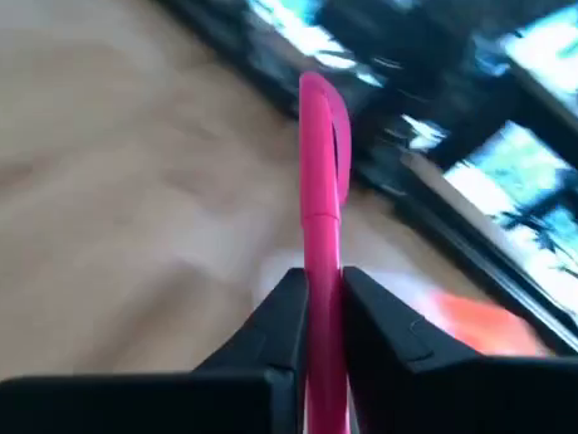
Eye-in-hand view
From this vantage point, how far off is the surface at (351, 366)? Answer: The surface at (351, 366) sits about 3.4 inches away.
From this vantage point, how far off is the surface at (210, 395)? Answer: The surface at (210, 395) sits about 1.4 inches away.
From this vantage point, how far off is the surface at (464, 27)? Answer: The surface at (464, 27) sits about 13.3 inches away.
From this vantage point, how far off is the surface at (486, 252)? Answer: The surface at (486, 252) sits about 18.3 inches away.
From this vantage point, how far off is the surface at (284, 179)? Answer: The surface at (284, 179) sits about 13.8 inches away.
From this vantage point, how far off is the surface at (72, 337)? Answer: The surface at (72, 337) sits about 7.2 inches away.
